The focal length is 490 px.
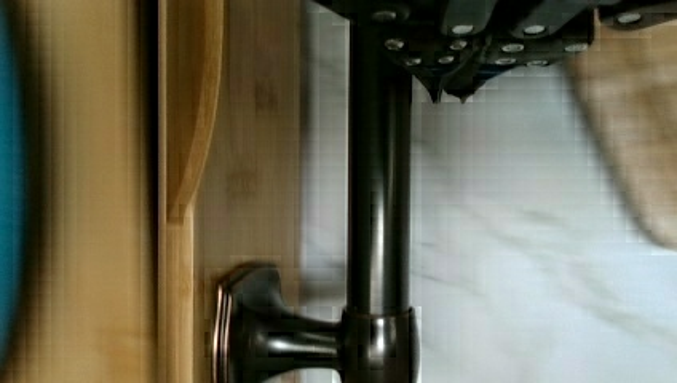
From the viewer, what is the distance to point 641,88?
0.193 meters

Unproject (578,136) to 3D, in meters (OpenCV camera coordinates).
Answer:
(0.101, -0.022, 0.215)

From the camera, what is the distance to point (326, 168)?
0.788 feet

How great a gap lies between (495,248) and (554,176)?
0.134 feet

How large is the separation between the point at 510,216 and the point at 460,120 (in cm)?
4.9

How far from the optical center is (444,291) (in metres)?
0.231

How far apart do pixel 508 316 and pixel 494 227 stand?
4.1cm

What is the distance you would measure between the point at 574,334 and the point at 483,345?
0.039 meters

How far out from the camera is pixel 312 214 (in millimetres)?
242

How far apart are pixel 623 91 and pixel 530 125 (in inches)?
1.51

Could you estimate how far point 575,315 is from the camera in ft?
0.711

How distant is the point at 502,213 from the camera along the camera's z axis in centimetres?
22.4

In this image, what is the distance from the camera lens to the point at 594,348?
215 mm

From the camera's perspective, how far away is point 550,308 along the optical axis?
219 mm

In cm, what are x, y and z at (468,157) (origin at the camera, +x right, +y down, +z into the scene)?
(5.6, -1.3, 22.7)

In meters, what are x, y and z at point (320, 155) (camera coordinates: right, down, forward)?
(-0.013, -0.015, 0.240)

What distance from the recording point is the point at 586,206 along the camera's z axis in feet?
0.704

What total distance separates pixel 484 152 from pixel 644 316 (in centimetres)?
9.6
